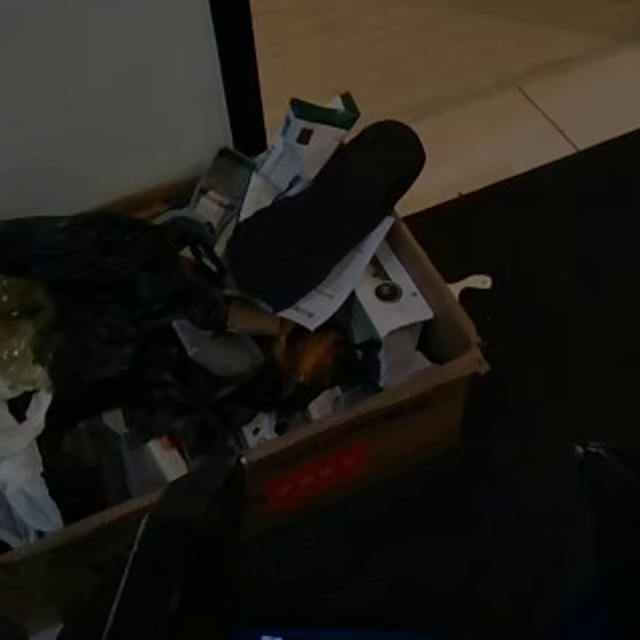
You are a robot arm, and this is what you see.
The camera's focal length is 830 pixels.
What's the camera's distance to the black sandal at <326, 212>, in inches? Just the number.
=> 27.8
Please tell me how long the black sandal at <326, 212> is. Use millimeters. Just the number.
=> 203
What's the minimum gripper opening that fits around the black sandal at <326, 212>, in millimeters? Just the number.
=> 70
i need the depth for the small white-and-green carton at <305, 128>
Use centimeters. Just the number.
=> 69.6
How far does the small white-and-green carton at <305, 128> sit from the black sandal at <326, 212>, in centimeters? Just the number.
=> 7.3
